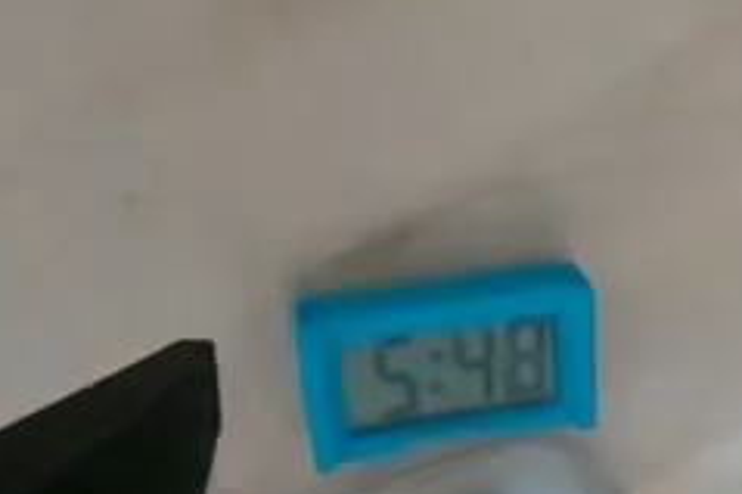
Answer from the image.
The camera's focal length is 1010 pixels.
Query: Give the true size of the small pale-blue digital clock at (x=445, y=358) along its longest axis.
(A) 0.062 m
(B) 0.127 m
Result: A
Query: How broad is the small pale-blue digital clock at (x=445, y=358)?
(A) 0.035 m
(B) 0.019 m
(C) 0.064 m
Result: A
